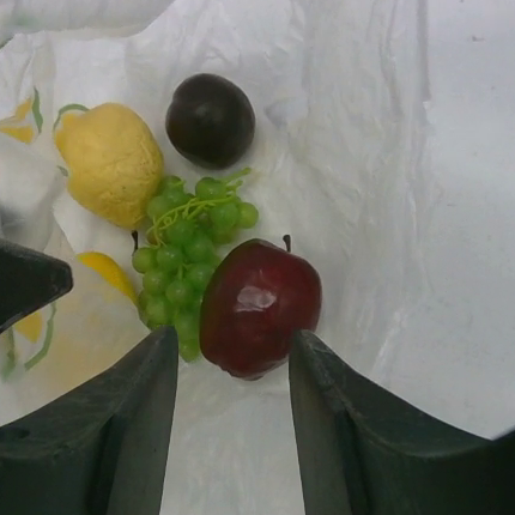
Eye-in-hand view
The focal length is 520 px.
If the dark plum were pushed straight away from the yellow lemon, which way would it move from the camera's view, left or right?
right

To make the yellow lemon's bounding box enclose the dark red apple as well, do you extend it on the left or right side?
right

